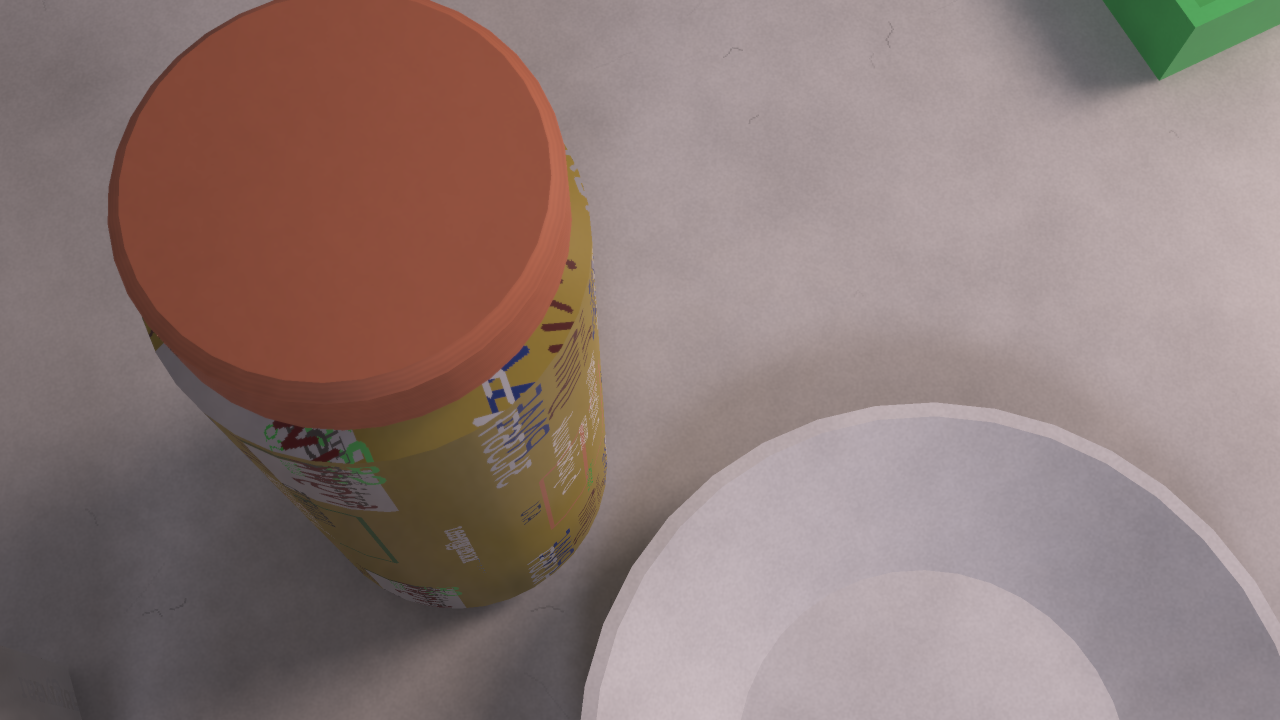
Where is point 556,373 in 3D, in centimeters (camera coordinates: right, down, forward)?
(-1.1, 0.2, 19.4)

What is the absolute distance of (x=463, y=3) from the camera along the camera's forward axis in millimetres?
349

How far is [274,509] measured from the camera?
1.008 feet

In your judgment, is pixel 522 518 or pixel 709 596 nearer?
pixel 522 518

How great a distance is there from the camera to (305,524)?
0.306 meters

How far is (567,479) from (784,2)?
0.158 metres

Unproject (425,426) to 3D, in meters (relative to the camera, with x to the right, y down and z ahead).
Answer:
(-0.028, 0.009, 0.183)

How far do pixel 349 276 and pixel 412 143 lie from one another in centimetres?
1.9

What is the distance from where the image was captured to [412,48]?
181 millimetres

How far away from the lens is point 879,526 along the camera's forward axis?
0.297m

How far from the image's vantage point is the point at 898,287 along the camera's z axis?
1.065 ft

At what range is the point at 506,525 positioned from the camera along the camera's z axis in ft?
0.780

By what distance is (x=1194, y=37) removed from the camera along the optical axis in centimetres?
32.6

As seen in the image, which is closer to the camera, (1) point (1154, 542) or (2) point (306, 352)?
(2) point (306, 352)

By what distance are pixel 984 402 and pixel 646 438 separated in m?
0.076

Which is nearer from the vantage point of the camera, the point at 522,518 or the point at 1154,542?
the point at 522,518

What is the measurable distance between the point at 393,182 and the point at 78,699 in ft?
0.570

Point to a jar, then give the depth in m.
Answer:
[377,285], 0.170 m
